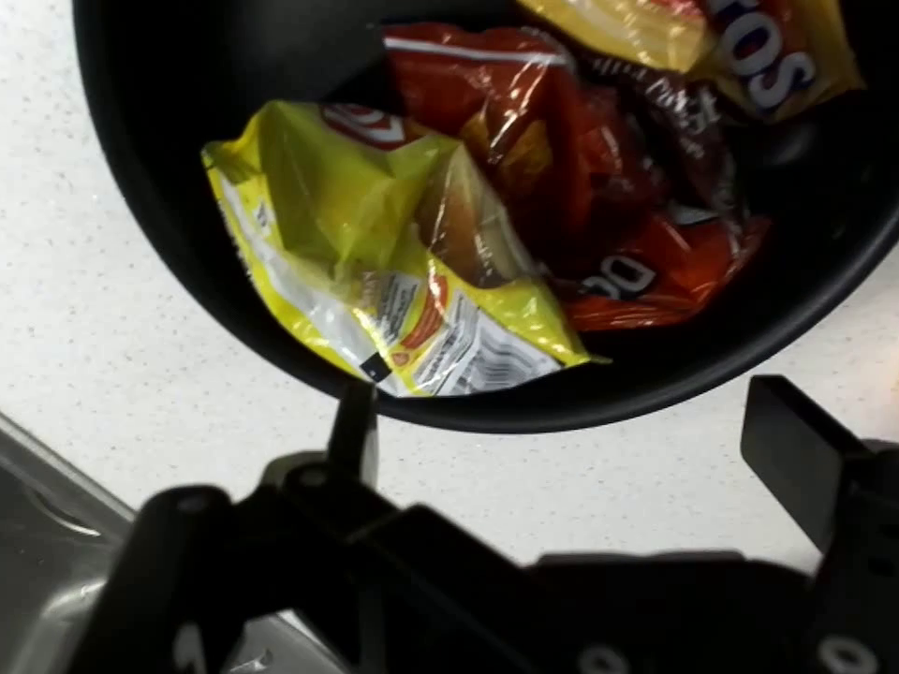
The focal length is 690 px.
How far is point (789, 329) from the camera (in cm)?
25.5
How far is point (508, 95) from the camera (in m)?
0.226
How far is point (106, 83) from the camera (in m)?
0.228
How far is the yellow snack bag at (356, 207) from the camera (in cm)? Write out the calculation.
Real size ≈ 10.8 cm
Edges: (297, 103), (463, 394)
Apparent size = √((463 − 297)² + (394 − 103)²) = 335 px
Depth = focal length × real size / apparent size = 690 × 10.8 / 335 = 22.2 cm
